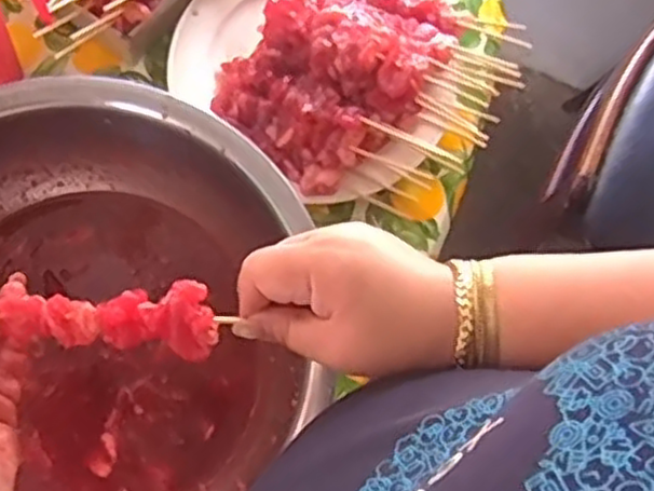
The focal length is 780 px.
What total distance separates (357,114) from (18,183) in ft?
0.93

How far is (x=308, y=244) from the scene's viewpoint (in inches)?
16.35

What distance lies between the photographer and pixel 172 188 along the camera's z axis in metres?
0.63

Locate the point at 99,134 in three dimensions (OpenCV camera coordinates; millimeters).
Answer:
(-176, -86, 593)

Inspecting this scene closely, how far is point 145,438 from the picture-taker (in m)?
0.59

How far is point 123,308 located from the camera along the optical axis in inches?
17.03

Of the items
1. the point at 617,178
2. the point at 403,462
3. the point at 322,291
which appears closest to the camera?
the point at 403,462

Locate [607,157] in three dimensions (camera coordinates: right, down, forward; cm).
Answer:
(34.1, -10.8, 102.8)

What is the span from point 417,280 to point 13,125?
1.130 feet

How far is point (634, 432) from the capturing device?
24.1 centimetres

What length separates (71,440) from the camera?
583mm

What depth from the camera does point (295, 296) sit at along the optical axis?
1.358 ft

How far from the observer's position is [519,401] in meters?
0.28

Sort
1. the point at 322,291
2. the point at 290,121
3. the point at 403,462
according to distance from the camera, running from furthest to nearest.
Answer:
1. the point at 290,121
2. the point at 322,291
3. the point at 403,462

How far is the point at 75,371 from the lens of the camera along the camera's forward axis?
0.59m

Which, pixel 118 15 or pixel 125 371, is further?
pixel 118 15

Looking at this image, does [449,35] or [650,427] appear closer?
[650,427]

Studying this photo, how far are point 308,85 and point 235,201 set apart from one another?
0.12 meters

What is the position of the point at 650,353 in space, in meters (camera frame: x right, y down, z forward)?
(0.101, 0.034, 0.261)

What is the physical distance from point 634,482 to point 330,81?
469 mm

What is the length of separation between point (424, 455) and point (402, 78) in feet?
1.20

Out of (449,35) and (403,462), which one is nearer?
(403,462)

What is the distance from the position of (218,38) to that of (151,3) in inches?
2.66
